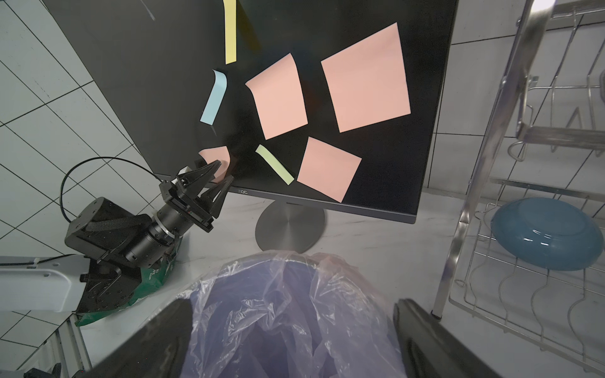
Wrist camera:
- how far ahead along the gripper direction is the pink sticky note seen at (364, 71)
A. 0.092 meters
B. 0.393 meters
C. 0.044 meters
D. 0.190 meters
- D. 0.190 meters
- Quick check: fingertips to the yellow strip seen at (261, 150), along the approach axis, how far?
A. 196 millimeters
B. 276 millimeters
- B. 276 millimeters
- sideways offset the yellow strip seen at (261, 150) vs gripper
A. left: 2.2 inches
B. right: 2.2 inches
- A. left: 2.2 inches
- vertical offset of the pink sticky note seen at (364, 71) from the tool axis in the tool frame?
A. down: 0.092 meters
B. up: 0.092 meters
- B. up: 0.092 meters
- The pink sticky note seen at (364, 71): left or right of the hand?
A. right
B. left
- A. right
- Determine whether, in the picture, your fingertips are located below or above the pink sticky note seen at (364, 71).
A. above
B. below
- B. below
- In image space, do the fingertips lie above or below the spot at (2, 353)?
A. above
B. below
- A. above
